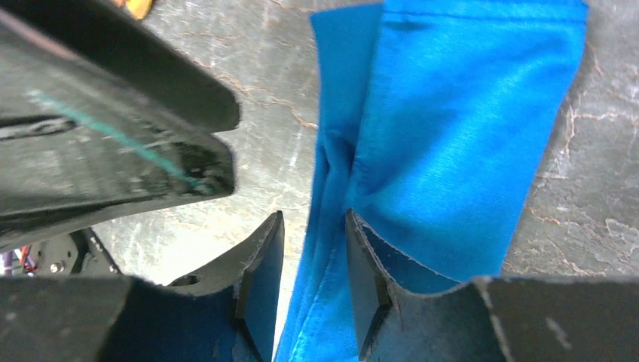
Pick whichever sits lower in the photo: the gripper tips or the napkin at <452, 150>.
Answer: the gripper tips
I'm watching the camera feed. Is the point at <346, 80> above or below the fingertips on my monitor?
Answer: above
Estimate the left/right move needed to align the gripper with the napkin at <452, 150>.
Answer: right by 5.8 centimetres
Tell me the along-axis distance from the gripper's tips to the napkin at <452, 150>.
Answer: 1.4 centimetres
